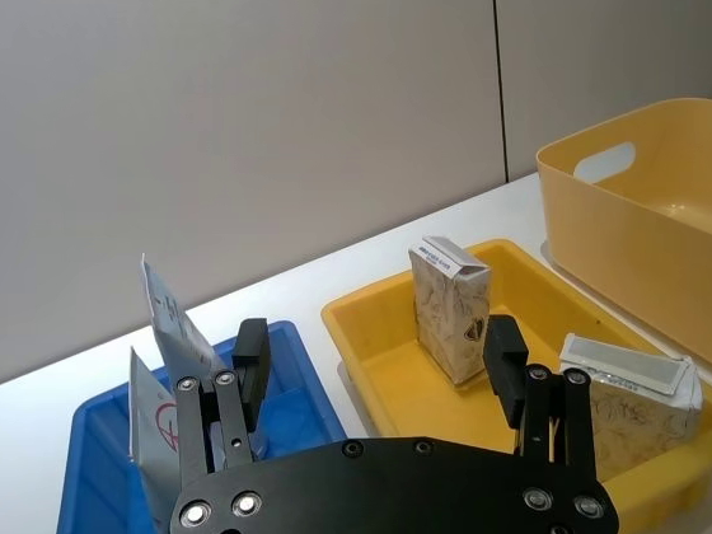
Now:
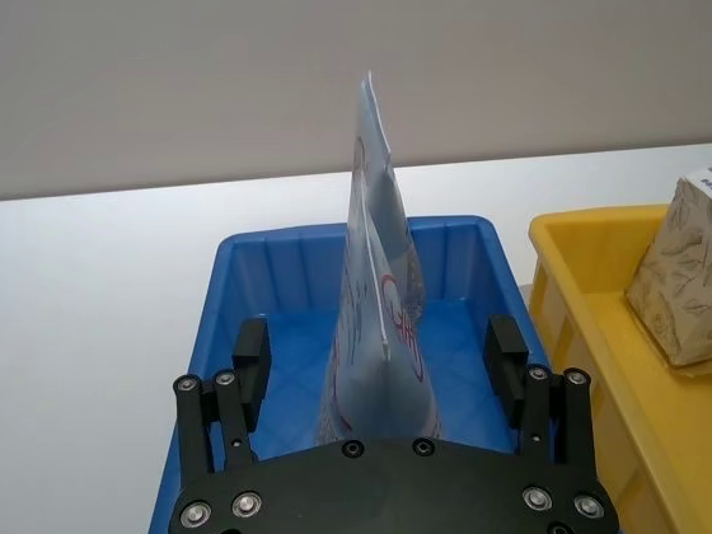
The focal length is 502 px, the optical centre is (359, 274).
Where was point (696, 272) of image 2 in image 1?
[440, 313]
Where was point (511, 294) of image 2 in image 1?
[310, 375]
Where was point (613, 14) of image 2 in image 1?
[353, 132]
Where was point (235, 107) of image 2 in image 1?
[67, 287]
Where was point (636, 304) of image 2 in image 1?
[426, 345]
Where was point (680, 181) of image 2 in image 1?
[410, 250]
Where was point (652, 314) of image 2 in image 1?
[434, 350]
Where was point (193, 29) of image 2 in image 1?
[9, 238]
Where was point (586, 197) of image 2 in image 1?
[386, 268]
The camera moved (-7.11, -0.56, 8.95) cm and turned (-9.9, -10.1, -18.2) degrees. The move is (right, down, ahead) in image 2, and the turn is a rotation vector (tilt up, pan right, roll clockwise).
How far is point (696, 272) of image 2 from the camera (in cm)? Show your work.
Match in image 1: (440, 313)
Lens distortion: small
Without the rotation = (440, 313) rotated by (9.9, 10.1, 18.2) degrees = (529, 266)
Shift in x = 529 - 696 = -167 px
Pixels from centre = 529 - 359 = 170 px
Depth = (focal length * move right - pixels from centre * move ahead) / shift = (502 * (-7.11) - 170 * 8.95) / (-167) = (-3569.22 - 1521.5) / (-167) = -5090.72 / (-167) = 30.5 cm
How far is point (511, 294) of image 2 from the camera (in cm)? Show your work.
Match in image 1: (310, 375)
Lens distortion: small
Without the rotation = (310, 375) rotated by (9.9, 10.1, 18.2) degrees = (383, 282)
Shift in x = 383 - 511 = -128 px
Pixels from centre = 383 - 359 = 24 px
Depth = (focal length * move right - pixels from centre * move ahead) / shift = (502 * (-7.11) - 24 * 8.95) / (-128) = (-3569.22 - 214.8) / (-128) = -3784.02 / (-128) = 29.6 cm
